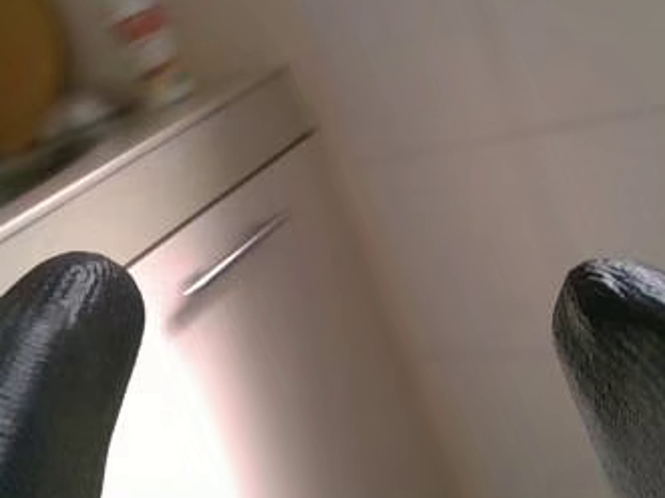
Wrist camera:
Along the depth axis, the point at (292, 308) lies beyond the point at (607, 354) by 30.8 inches.
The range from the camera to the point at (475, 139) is 32.8 inches.
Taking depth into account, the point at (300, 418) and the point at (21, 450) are 32.5 inches apart.
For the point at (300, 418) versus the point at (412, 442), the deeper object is the point at (412, 442).
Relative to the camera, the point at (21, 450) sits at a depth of 2.6 inches.
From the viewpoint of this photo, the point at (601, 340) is 3.6 inches away.
